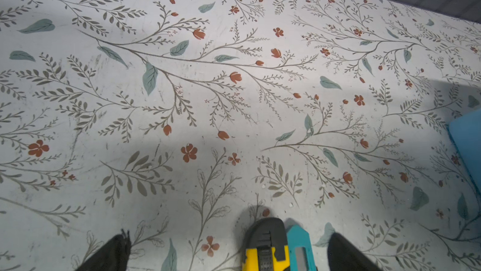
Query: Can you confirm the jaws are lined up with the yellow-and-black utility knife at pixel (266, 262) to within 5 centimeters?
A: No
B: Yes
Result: A
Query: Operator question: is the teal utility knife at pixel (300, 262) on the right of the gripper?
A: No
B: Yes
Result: B
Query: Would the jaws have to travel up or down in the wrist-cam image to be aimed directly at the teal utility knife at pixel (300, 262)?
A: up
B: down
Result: B
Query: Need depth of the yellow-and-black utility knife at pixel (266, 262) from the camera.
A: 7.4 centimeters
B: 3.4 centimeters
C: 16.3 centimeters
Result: C
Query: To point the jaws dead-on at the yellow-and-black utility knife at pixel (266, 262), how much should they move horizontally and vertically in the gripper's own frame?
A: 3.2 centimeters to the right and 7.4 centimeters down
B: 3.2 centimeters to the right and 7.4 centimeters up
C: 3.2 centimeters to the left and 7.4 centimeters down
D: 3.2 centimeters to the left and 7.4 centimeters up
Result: A
